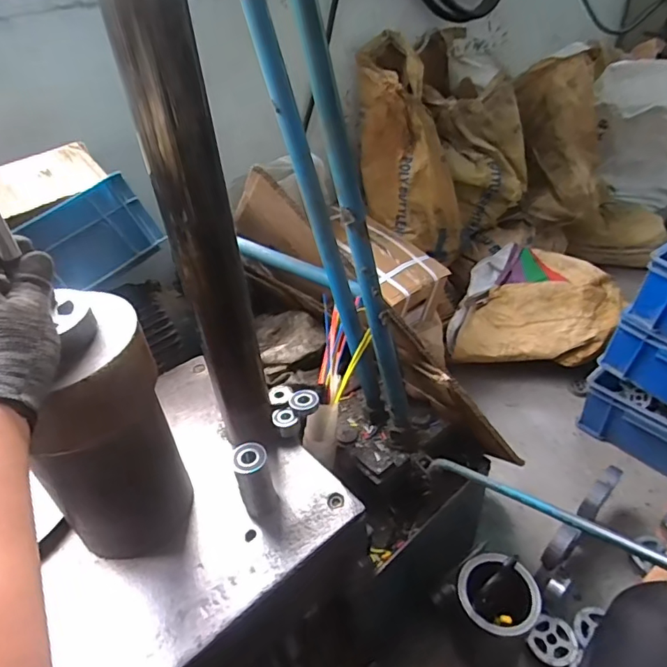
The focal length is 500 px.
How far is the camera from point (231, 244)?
19.80 inches

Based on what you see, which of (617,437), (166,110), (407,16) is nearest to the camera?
(166,110)

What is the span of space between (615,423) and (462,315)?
0.463 m

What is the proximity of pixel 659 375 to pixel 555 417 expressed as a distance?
282 mm

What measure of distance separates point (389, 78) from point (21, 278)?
1072mm

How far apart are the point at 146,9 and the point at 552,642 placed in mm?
1020

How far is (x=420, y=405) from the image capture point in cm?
81.4

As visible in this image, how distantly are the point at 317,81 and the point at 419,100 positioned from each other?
0.862 metres

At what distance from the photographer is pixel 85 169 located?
2.454ft

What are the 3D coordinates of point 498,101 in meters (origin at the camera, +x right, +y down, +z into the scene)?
(0.439, -0.618, 1.337)

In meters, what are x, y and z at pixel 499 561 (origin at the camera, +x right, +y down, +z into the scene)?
(0.259, 0.355, 0.783)

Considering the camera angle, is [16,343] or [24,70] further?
[24,70]

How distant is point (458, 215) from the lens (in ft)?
4.713

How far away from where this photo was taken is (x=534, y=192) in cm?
158.4

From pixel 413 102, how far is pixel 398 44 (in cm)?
16.1

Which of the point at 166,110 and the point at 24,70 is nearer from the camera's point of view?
the point at 166,110

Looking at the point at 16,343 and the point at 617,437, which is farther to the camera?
the point at 617,437

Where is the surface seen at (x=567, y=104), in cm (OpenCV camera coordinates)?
(66.3, -64.9, 142.3)

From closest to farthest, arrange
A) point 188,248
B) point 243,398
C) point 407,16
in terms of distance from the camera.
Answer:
1. point 188,248
2. point 243,398
3. point 407,16

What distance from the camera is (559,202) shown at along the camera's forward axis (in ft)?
5.114

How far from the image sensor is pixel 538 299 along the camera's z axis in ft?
4.530

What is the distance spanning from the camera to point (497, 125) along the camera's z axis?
138.2 cm

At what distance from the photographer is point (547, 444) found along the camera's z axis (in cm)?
122.6
